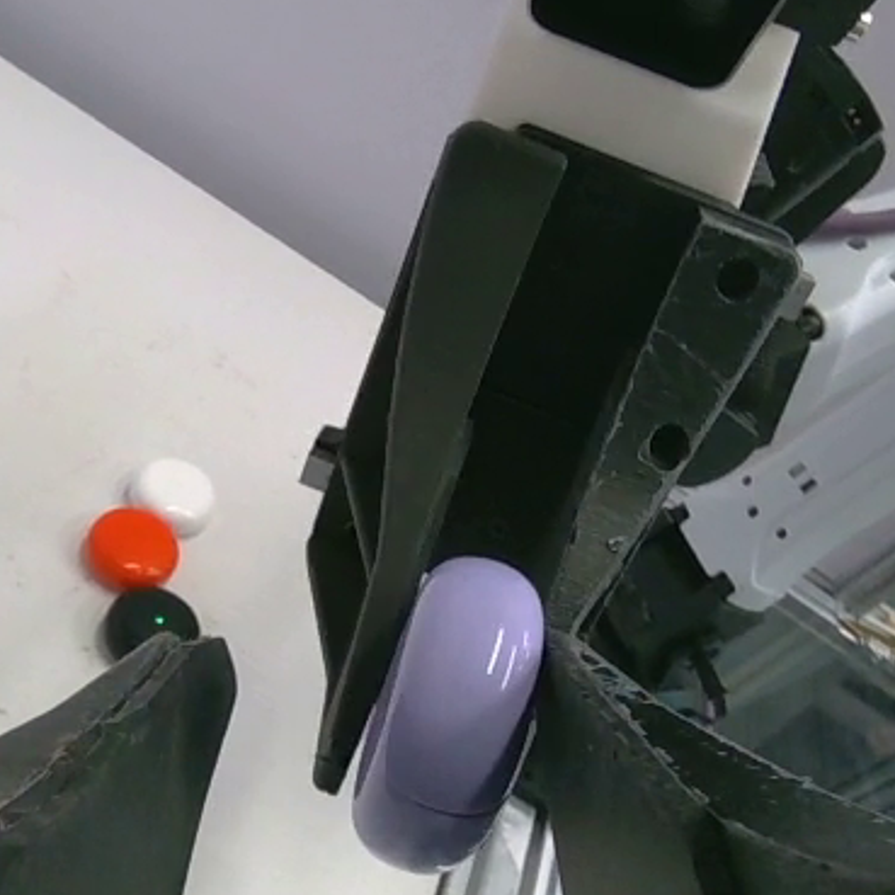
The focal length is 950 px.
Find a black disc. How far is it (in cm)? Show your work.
Position in the image: (141, 614)
Endpoints: (102, 630), (191, 607)
Apparent size = sqrt((191 - 102)^2 + (630 - 607)^2) = 92 px
Physical size ≈ 4.6 cm
Depth = focal length * physical size / apparent size = 950 * 4.6 / 92 = 47.5 cm
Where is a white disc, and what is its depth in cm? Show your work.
Position in the image: (175, 491)
Endpoints: (140, 468), (212, 518)
Apparent size = sqrt((212 - 140)^2 + (518 - 468)^2) = 88 px
Physical size ≈ 4.9 cm
Depth = focal length * physical size / apparent size = 950 * 4.9 / 88 = 52.9 cm
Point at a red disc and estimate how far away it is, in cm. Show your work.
Position in the image: (132, 546)
Endpoints: (83, 549), (178, 549)
Apparent size = 178 - 83 = 95 px
Physical size ≈ 4.9 cm
Depth = focal length * physical size / apparent size = 950 * 4.9 / 95 = 49.0 cm
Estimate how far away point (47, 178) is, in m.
0.693
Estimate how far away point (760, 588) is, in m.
0.490
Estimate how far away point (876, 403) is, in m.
0.450
